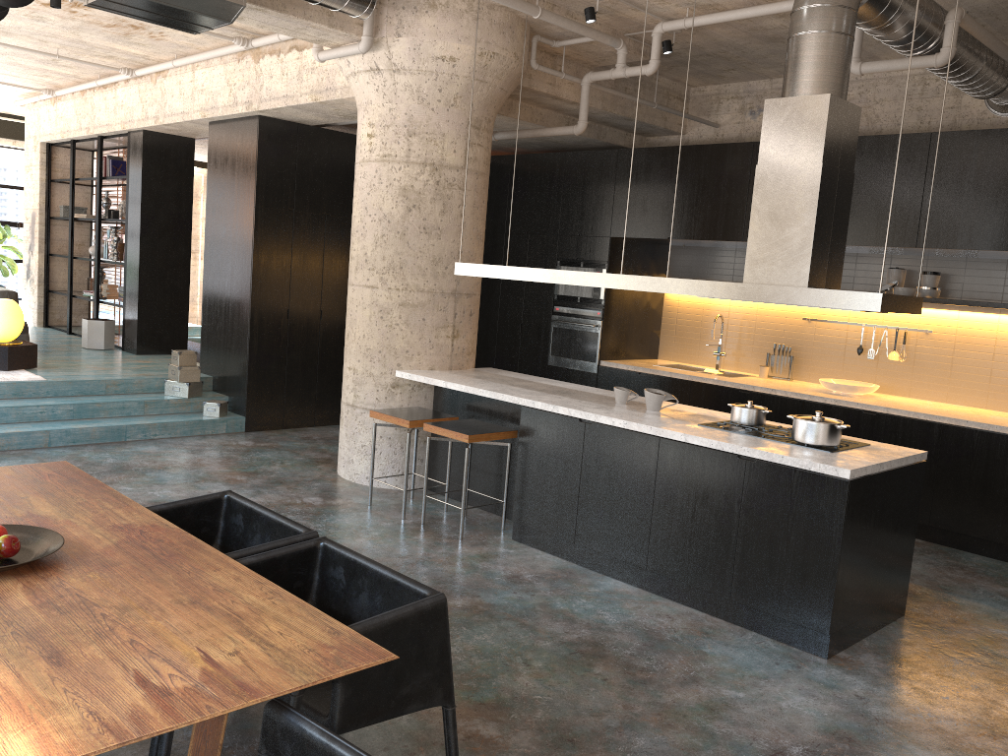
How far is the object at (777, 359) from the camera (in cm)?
828.4
